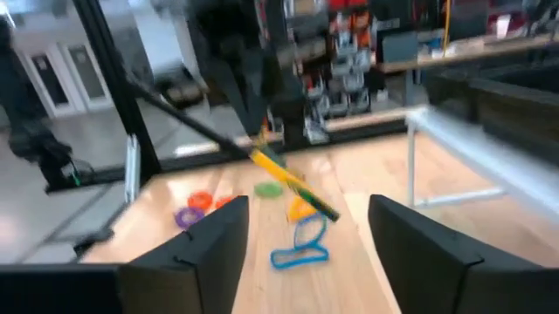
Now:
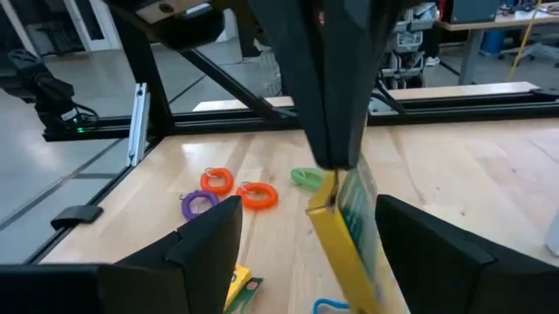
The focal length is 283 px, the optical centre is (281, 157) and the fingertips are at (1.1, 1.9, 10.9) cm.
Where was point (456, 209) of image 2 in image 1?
[362, 194]
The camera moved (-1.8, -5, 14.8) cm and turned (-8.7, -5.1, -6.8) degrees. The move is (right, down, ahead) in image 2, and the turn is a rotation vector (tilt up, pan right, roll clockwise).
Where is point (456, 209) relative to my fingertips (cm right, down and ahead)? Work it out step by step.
In image 1: (362, 194)
Lens distortion: small
With the camera's turn undone = (362, 194) rotated by (8.7, 5.1, 6.8) degrees = (386, 162)
Parallax in x = 386 - 456 = -70 px
Pixels from centre = 386 - 281 = 105 px
Depth = (focal length * move right - pixels from centre * move ahead) / parallax = (283 * (-1.8) - 105 * 14.8) / (-70) = (-509.4 - 1554) / (-70) = -2063.4 / (-70) = 29.5 cm
Right of the camera ~ 18.5 cm
Down from the camera ~ 5.5 cm
Offset = (right, down, depth) - fingertips = (18.5, 5.5, 29.5) - (1.1, 1.9, 10.9) = (17.4, 3.6, 18.6) cm
Would the fingertips close on that exact spot? no
